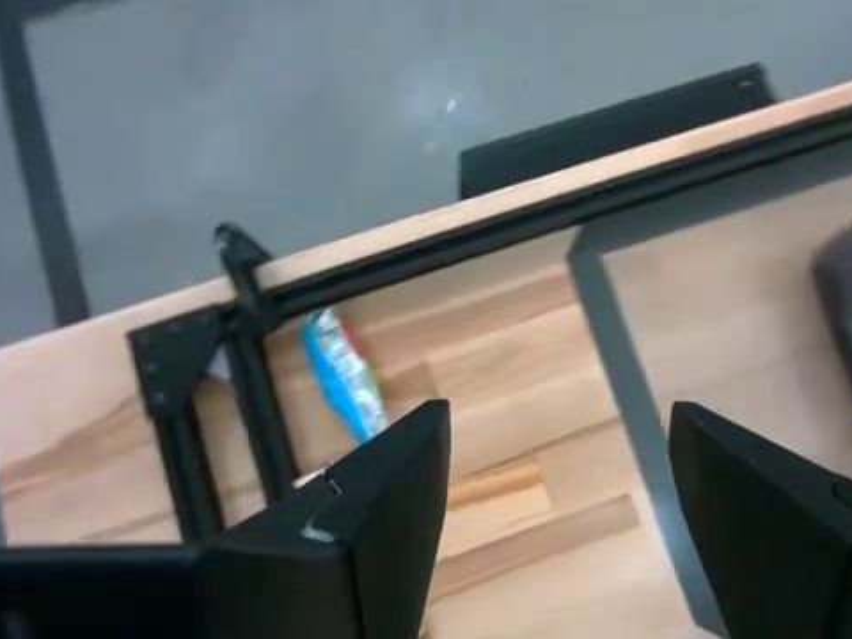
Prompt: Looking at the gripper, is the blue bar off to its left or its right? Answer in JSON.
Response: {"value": "left"}

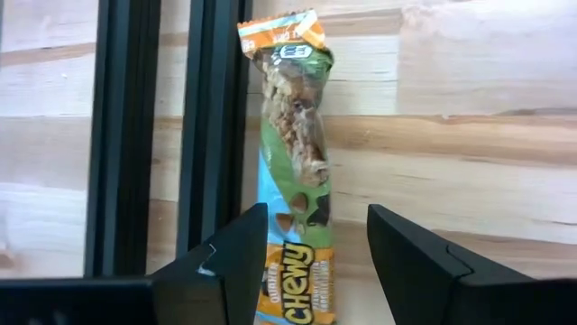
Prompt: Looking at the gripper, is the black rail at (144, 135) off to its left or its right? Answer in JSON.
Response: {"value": "left"}

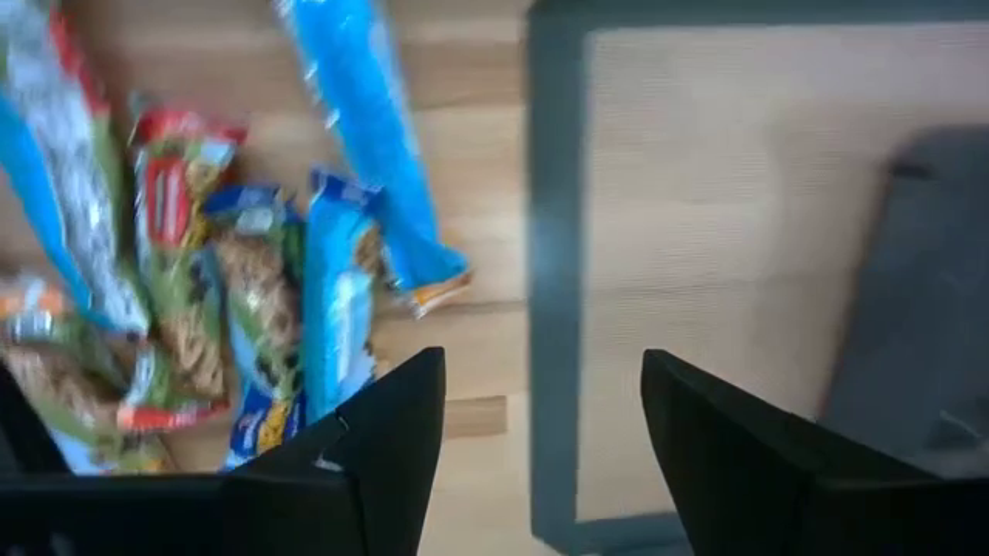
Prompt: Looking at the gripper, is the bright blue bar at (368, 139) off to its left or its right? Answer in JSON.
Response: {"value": "left"}

